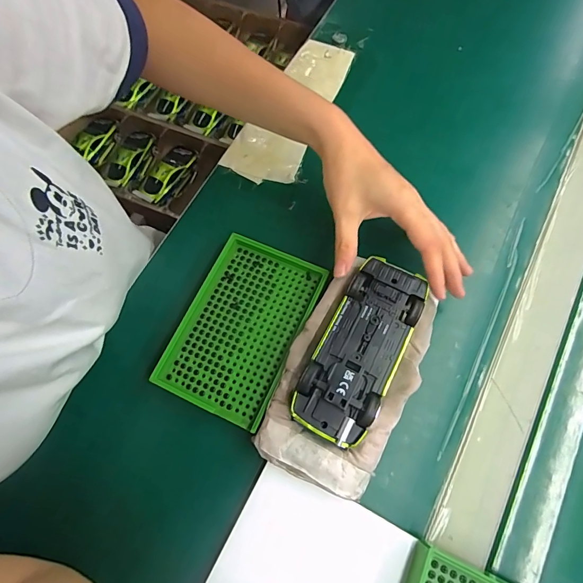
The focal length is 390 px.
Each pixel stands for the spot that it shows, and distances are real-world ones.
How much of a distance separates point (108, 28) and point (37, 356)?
0.210 meters

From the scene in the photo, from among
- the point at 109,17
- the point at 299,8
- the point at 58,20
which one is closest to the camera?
the point at 58,20

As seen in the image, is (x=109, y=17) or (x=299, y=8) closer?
(x=109, y=17)

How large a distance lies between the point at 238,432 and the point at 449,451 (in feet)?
0.520

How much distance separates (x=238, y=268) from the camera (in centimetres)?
33.1

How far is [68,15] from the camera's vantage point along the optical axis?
209mm

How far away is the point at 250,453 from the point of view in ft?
0.933

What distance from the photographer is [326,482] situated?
25.6 centimetres

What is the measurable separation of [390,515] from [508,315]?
0.595ft

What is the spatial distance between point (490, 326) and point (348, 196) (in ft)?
0.520

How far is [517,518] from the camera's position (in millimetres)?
274

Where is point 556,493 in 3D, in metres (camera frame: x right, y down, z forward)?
(0.190, 0.145, 0.278)

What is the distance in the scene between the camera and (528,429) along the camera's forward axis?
0.953 feet

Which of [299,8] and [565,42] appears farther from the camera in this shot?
[299,8]

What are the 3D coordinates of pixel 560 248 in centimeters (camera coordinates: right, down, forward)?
(23.5, -3.8, 33.9)

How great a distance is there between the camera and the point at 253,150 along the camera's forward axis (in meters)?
0.388

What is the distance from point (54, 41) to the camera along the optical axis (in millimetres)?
206

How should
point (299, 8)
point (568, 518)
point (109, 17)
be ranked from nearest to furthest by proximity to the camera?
point (109, 17) < point (568, 518) < point (299, 8)

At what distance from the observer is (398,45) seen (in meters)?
0.741

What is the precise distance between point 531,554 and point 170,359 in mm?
293

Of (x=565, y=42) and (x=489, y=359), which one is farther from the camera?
(x=565, y=42)

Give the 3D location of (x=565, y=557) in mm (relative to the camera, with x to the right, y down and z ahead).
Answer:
(190, 184, 268)

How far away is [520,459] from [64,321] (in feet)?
1.063
